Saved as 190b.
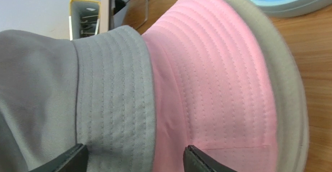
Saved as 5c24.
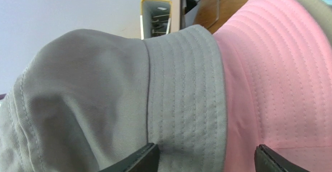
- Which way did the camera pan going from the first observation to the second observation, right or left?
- left
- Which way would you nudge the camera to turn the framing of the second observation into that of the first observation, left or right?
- right
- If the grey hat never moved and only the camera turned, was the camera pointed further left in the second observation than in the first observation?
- yes
